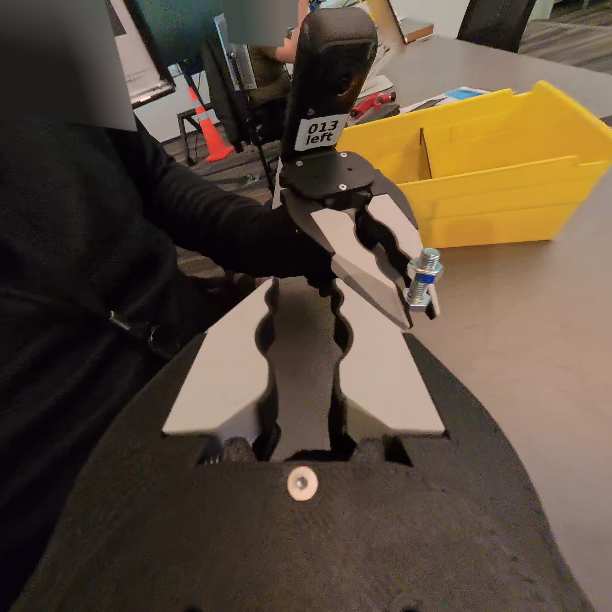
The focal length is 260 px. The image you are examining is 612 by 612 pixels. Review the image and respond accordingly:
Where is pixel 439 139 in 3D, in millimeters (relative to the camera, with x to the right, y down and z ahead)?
(207, -258, 399)

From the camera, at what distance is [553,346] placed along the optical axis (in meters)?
0.227

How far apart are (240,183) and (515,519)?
9.576ft

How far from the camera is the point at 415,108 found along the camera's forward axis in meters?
0.711

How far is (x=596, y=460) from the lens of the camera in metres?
0.174

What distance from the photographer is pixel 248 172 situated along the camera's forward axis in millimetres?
2732

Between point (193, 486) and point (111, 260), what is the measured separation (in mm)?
219

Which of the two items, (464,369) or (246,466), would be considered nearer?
(246,466)

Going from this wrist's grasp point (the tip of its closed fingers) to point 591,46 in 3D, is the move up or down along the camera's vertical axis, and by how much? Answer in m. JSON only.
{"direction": "up", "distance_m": 2.394}

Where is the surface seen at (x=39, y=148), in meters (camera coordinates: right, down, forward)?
(-0.186, -0.110, 0.179)

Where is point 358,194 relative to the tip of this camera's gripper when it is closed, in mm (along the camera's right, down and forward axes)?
(40, -71, 45)

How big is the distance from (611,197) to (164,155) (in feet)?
1.853

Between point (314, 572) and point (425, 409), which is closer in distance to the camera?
point (314, 572)

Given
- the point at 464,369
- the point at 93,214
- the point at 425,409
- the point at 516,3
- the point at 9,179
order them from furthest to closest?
the point at 516,3 → the point at 464,369 → the point at 93,214 → the point at 9,179 → the point at 425,409

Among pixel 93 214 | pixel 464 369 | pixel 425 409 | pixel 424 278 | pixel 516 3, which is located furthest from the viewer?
pixel 516 3

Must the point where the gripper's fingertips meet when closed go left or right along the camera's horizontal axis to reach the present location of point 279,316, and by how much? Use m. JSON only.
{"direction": "left", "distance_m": 0.035}

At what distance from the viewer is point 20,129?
172mm

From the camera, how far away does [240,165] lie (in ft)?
9.617

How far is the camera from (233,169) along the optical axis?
2.901 m

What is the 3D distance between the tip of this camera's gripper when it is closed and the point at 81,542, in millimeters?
128

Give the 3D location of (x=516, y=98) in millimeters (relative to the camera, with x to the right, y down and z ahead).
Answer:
(286, -282, 349)

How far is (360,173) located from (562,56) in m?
3.949

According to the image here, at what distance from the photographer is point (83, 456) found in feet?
0.579

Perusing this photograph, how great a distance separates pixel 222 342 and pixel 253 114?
2.163 m

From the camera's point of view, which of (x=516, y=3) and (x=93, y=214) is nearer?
(x=93, y=214)

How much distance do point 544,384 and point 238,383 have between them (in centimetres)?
25.8

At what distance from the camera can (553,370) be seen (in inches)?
8.46
